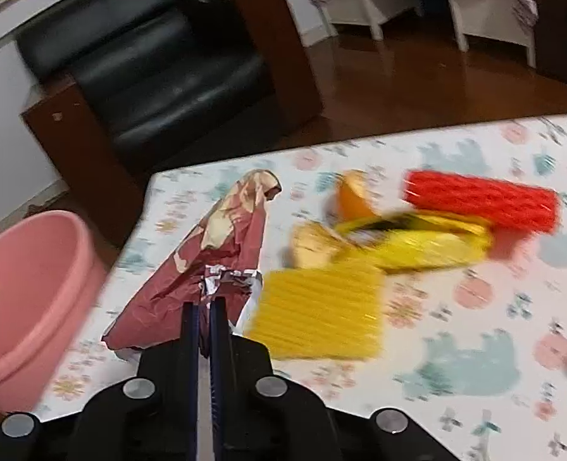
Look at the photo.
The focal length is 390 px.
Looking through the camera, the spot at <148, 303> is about 121 mm away.
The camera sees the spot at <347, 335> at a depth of 191 mm.
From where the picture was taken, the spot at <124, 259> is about 311 mm away.
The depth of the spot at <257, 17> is 1067 mm.
